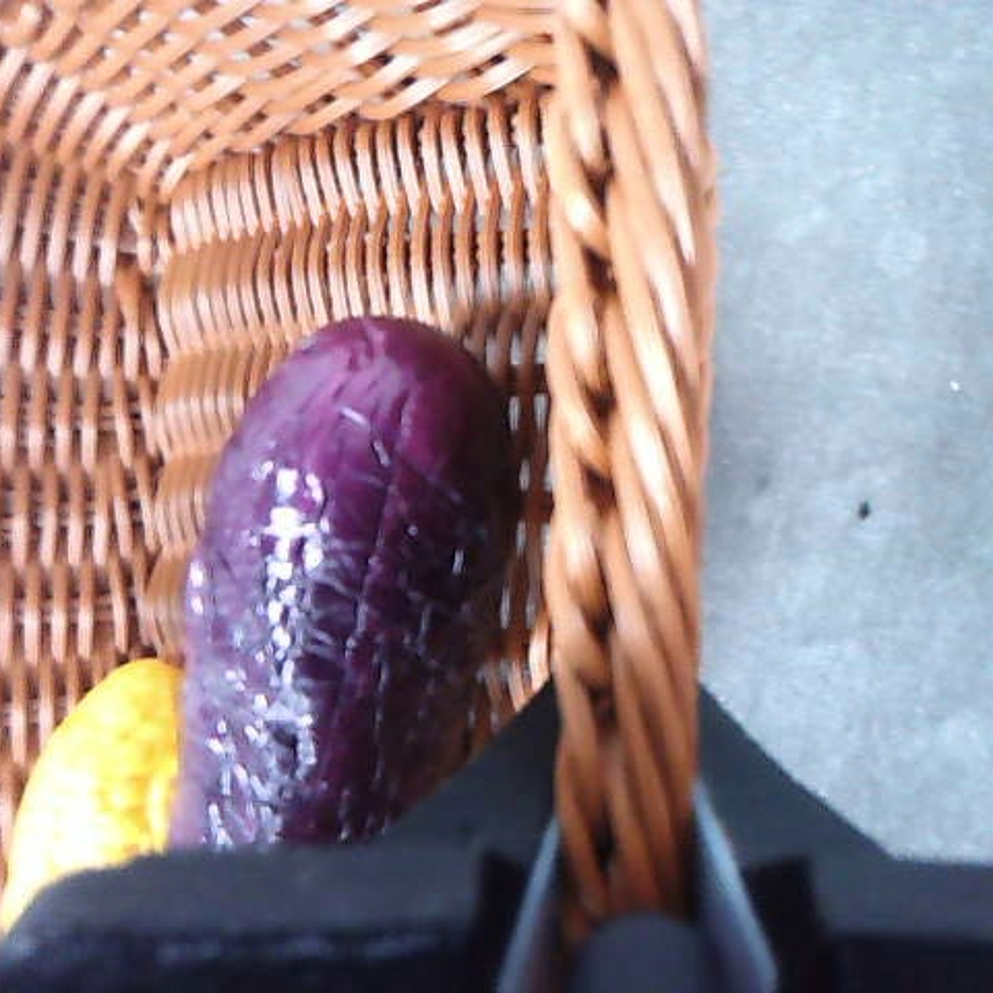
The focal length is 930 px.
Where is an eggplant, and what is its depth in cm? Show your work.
Location: (340, 600)
Edge pixels: (191, 562), (496, 623)
Size in the image = sqrt((496 - 191)^2 + (623 - 562)^2) = 311 px
Actual size ≈ 4.8 cm
Distance from the camera = focal length * actual size / size in the image = 930 * 4.8 / 311 = 14.4 cm
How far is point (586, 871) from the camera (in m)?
0.089
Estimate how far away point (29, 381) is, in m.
0.220
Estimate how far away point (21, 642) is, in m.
0.216
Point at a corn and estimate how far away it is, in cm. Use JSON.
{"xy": [89, 797], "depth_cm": 18.4}
